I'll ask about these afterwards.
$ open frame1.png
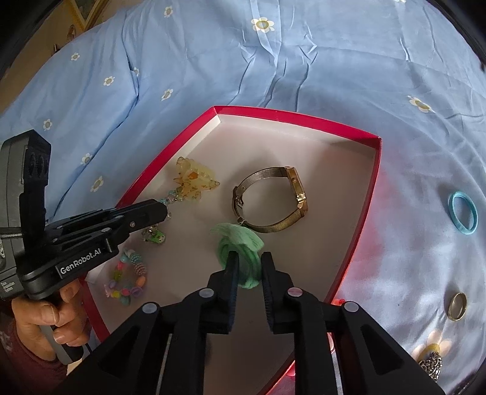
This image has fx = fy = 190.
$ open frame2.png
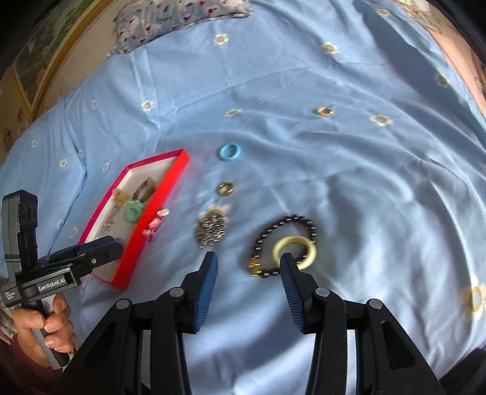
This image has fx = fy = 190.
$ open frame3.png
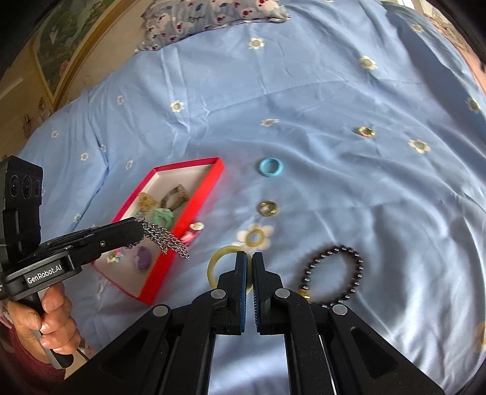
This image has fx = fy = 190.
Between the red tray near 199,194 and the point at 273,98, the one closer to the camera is the red tray near 199,194.
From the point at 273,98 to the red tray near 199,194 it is 33.8 cm.
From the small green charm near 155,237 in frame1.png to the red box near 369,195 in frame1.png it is 18.6 cm.
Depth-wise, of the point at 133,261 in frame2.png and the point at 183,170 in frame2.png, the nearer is the point at 133,261 in frame2.png.
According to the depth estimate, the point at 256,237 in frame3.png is 22.6 cm from the camera.
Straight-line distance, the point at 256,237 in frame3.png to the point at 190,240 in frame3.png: 9.6 cm.
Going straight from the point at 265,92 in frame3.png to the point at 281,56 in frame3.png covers 13.1 cm.
